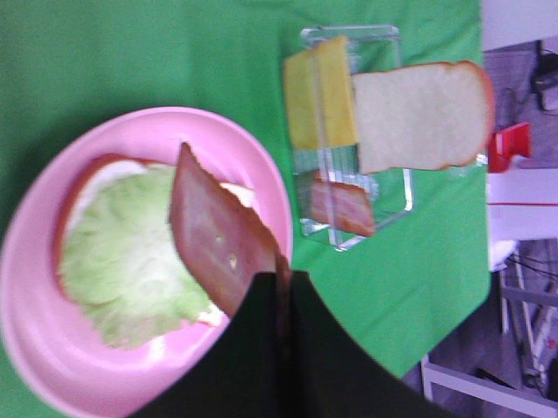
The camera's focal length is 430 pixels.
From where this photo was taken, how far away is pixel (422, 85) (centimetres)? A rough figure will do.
Somewhere near 41 cm.
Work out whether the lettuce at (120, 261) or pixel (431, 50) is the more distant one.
I'd go with pixel (431, 50).
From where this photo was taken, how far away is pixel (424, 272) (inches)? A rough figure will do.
That's 23 in.
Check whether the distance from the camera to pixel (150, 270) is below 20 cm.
No
